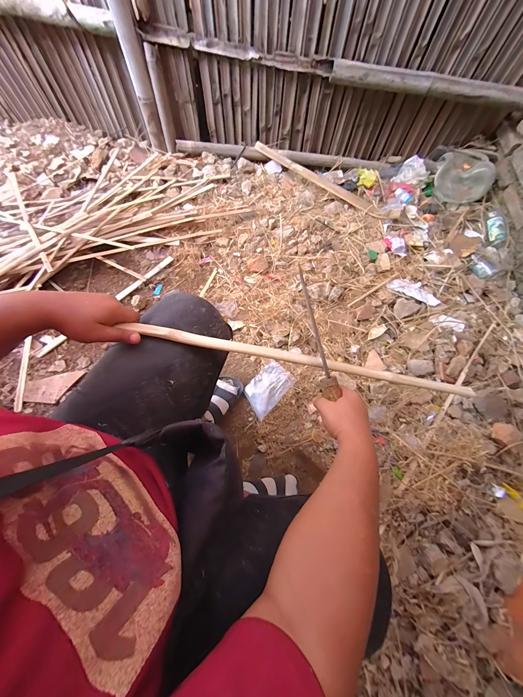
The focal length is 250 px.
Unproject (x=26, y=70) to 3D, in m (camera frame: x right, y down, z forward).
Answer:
(-0.985, -1.163, 1.039)

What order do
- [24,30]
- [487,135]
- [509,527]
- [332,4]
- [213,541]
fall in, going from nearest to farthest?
[213,541], [509,527], [332,4], [24,30], [487,135]

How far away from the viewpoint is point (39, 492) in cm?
22.3

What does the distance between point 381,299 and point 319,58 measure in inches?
35.72

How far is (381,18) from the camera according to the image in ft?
2.713

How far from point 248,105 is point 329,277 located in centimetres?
80.7

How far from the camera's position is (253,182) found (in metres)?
1.140

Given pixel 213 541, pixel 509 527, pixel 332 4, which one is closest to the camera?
pixel 213 541

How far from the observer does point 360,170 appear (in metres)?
1.149

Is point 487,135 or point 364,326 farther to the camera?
point 487,135

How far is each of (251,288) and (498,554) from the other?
101.3 cm

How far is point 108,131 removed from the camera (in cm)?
113.5

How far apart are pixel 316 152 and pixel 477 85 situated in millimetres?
606

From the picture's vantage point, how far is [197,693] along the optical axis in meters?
0.177

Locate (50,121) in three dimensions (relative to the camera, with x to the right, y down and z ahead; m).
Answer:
(-0.969, -1.046, 1.143)

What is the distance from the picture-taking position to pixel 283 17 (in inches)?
32.73

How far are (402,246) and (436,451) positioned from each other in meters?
0.748

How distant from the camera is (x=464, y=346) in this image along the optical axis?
0.819 metres

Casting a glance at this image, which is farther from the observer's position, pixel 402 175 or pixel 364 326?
pixel 402 175

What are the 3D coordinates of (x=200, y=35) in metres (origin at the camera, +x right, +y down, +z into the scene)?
(-0.214, -1.097, 0.870)

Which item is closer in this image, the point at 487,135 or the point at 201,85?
the point at 201,85

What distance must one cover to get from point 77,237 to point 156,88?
2.226 ft

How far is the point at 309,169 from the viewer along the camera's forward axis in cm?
115.0
